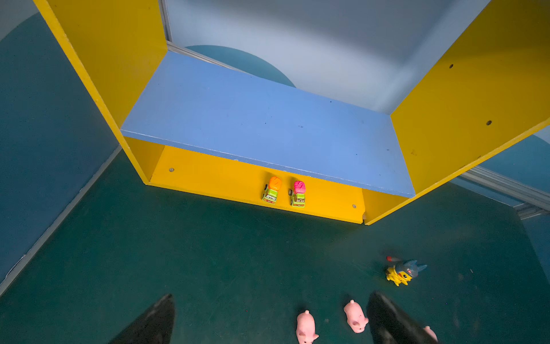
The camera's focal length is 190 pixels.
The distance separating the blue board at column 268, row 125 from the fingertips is 28.5 cm.
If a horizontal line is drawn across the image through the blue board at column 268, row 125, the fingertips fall below it.
